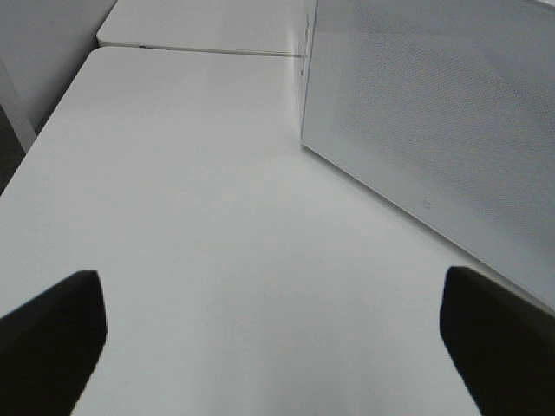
Relative to the camera, the spot at pixel column 254, row 113 is deeper than the spot at pixel column 34, row 330 by 48.0 cm.
From the viewpoint of this photo, the spot at pixel column 350, row 39 is 38.5 cm away.
The straight-line distance between the spot at pixel column 544, row 120 and the spot at pixel column 34, row 330 is 33.7 cm.
Along the camera's viewing axis, the spot at pixel column 248, row 313 is 36.9 cm out.
